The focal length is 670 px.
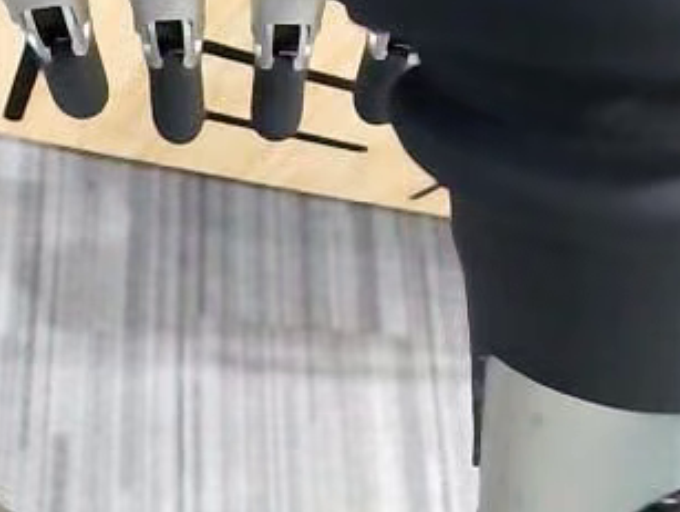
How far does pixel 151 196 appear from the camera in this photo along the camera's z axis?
70.2 centimetres

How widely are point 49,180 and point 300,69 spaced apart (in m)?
0.542

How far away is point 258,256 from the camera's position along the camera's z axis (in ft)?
2.490

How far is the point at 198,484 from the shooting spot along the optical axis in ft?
2.094

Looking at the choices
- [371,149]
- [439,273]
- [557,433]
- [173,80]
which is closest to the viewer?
[557,433]

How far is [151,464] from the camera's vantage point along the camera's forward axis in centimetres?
61.7

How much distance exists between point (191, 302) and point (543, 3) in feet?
2.172

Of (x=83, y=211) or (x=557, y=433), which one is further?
(x=83, y=211)

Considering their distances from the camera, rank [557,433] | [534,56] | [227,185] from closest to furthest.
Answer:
[534,56] < [557,433] < [227,185]

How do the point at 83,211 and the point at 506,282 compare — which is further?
the point at 83,211

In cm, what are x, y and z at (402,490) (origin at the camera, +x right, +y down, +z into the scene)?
(7.1, 27.2, 77.8)

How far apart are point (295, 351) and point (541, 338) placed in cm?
68.2

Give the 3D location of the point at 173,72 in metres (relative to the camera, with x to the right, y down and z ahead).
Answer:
(-0.043, -0.048, 0.173)

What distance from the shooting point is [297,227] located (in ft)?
2.645

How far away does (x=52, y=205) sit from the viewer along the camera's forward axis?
635 mm

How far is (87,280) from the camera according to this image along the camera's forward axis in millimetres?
634

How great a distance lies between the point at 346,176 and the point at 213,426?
29.1 cm

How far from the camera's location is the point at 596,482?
87 mm

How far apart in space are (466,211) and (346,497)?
0.707m

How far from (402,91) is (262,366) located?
2.171 ft

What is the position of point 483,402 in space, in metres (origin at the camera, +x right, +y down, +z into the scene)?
(0.020, 0.021, 0.096)

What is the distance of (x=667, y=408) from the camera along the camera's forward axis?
0.079 m

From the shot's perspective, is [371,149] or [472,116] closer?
[472,116]
